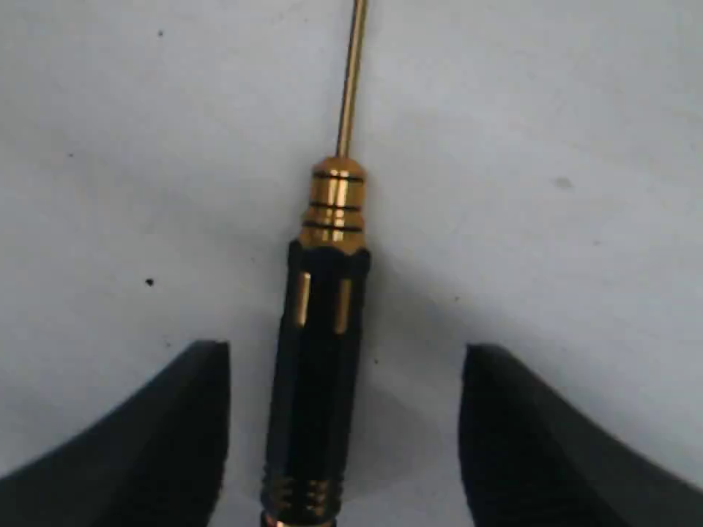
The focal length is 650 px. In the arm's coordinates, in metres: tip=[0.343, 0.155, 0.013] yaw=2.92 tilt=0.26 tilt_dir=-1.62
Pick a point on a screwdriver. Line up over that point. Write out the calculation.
Screwdriver: pixel (319, 344)
Where the gripper would land: (348, 359)
Offset right in the image: about -0.007 m
Offset up in the image: about 0.004 m
Image right, in the arm's axes = (cos(yaw), sin(yaw)) = (cos(2.92), sin(2.92)) = (-0.976, 0.220)
Image up, in the arm's axes = (-sin(yaw), cos(yaw)) = (-0.220, -0.976)
Move = offset right * image right + offset up * image up = -0.007 * (-0.976, 0.220) + 0.004 * (-0.220, -0.976) = (0.006, -0.005) m
New position = tip + move = (0.343, 0.155) + (0.006, -0.005) = (0.349, 0.150) m
Length of the move = sqrt(0.006^2 + (-0.005)^2) = 0.008 m
Lined up before moving (within 0.02 m)? 0.008 < 0.02, so yes
